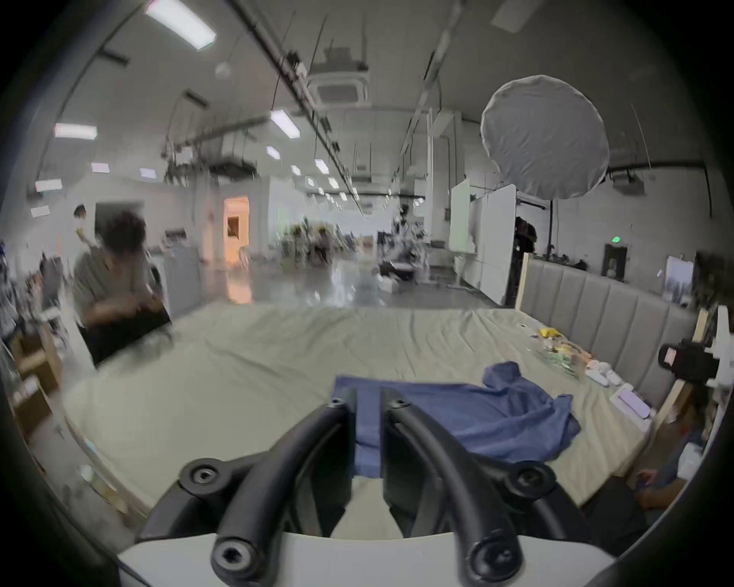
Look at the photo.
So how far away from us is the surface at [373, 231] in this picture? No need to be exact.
7368mm.
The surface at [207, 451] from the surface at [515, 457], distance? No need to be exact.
627mm.
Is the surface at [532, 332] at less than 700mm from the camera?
No.
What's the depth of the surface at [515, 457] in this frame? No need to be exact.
298mm.
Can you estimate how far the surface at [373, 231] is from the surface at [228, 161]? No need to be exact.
5357mm.
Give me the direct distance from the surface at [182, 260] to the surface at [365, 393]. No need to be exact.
2601mm.
